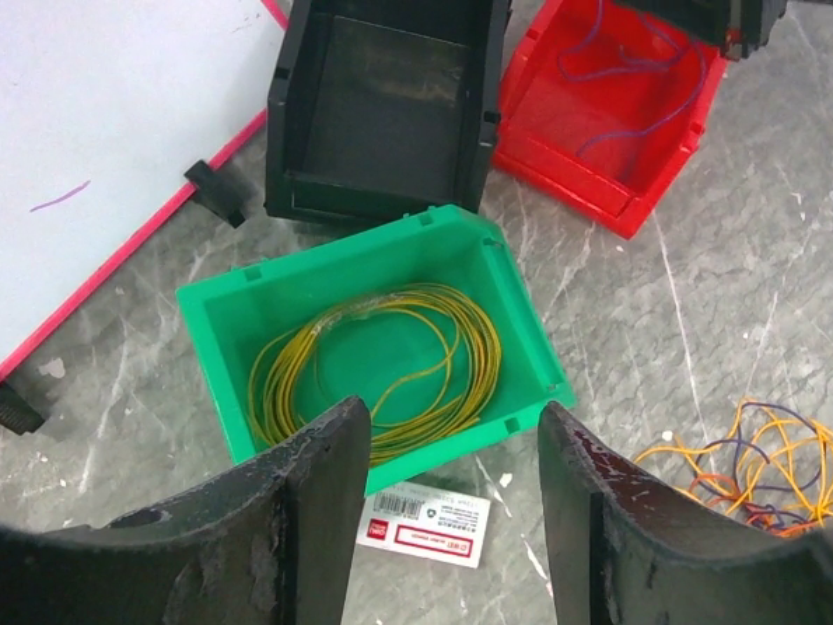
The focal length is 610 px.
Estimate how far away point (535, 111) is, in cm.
43.4
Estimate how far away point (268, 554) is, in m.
0.078
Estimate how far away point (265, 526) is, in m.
0.077
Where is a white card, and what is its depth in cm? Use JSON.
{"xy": [424, 520], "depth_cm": 33.2}
